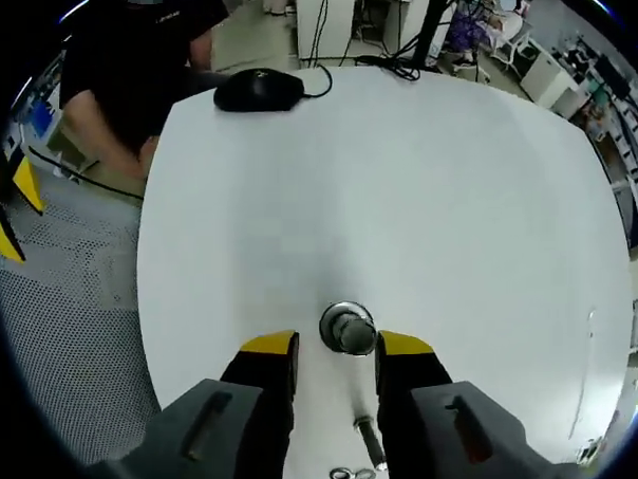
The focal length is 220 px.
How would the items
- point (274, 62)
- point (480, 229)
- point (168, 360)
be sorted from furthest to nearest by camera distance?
point (274, 62), point (480, 229), point (168, 360)

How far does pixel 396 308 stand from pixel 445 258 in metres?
0.063

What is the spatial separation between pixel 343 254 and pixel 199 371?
0.166 metres

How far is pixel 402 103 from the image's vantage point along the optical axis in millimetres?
226

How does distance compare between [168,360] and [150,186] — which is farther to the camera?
[150,186]

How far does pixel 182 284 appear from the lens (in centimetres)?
17.2

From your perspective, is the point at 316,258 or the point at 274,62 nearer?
the point at 316,258

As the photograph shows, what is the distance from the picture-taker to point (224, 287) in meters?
0.172

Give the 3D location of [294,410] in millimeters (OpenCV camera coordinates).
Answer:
(-21, 140, 142)

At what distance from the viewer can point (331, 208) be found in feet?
0.617

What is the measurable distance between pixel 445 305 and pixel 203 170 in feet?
0.870

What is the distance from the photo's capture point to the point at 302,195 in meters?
0.192

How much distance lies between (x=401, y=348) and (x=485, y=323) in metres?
0.145

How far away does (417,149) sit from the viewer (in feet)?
0.673

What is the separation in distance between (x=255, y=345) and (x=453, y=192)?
0.214 metres

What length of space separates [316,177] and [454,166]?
150mm

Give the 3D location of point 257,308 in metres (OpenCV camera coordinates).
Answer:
(-0.049, 0.055, 0.167)

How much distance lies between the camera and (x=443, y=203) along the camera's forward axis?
18.8 centimetres

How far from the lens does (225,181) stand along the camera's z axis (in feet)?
0.652

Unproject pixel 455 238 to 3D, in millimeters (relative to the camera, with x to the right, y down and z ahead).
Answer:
(126, -1, 179)

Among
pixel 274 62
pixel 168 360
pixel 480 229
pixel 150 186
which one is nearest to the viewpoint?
pixel 168 360

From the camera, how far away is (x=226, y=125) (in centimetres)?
22.0

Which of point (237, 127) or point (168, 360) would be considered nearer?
point (168, 360)
